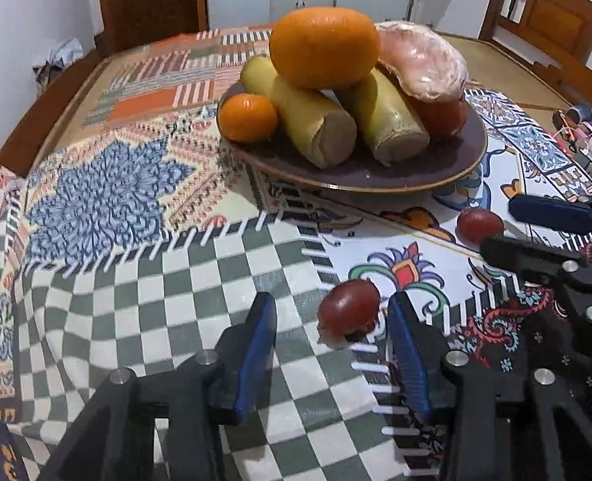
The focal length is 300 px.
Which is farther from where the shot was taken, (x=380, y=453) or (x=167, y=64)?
(x=167, y=64)

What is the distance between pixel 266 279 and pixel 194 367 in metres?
0.068

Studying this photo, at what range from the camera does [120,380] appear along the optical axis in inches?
2.59

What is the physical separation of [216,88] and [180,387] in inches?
28.29

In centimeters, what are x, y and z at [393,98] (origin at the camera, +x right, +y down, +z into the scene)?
(5.5, -8.2, 15.4)

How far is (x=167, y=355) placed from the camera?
117 millimetres

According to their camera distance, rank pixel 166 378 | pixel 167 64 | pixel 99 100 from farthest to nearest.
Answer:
pixel 167 64 → pixel 99 100 → pixel 166 378

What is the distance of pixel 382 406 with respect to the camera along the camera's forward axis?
0.102 metres

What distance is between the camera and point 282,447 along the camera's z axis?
0.094 metres

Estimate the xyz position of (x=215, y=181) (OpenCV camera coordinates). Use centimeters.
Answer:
(-5.1, -3.6, 18.3)

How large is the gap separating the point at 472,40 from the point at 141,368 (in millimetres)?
1779

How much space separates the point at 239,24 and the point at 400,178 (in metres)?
2.034

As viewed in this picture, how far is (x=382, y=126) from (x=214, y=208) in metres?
0.104

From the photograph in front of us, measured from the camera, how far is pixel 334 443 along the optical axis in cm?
9.4

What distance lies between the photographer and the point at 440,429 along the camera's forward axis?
3.64 inches

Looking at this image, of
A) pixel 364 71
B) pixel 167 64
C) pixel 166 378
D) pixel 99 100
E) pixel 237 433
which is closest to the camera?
pixel 166 378

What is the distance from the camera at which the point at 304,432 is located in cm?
9.8

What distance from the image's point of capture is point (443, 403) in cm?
6.1

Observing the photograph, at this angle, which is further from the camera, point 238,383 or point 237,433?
point 237,433

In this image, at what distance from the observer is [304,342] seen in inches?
4.76

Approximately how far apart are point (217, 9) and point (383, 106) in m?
2.002

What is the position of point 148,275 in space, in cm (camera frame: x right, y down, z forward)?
(-7.6, 1.9, 14.2)

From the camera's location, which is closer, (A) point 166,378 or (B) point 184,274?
(A) point 166,378
